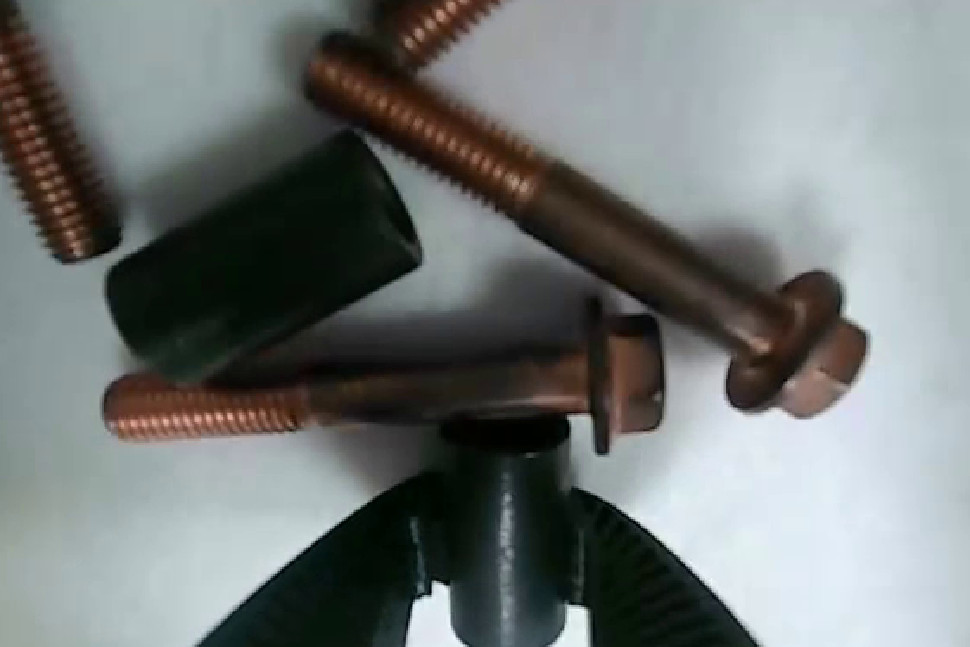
How far does the copper-coloured flanged bolt near <403, 391> sit from the loose black sleeve near <265, 256>? Give it in cm. Reply in plain English.
Answer: It's about 2.5 centimetres.
Do you know how wide the loose black sleeve near <265, 256> is? Give it in cm. Reply in plain English.
Answer: The loose black sleeve near <265, 256>: about 1.7 centimetres.
What's the real length of the loose black sleeve near <265, 256>, longest dimension? Give it in cm. Reply in plain English.
Answer: Probably 3.6 centimetres.
Estimate the distance from the camera to the short black cylindrical sleeve near <509, 557>. Give it in cm. Reply in plain English.
Answer: Around 10.4 centimetres.
